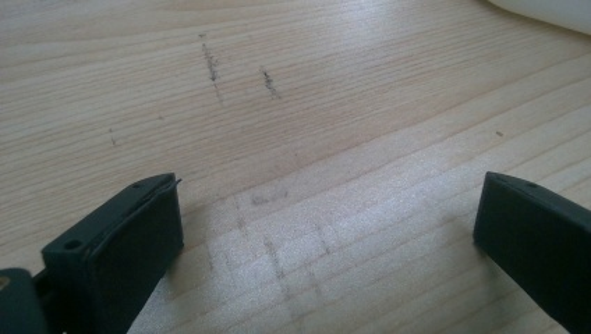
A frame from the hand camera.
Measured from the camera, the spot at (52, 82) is 12.7 centimetres away.
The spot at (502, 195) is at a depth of 7.1 centimetres.
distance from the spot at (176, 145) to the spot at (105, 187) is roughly 2.8 centimetres
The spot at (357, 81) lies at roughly 12.7 centimetres from the camera.
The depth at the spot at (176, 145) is 11.4 centimetres.
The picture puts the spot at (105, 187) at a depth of 10.7 centimetres.
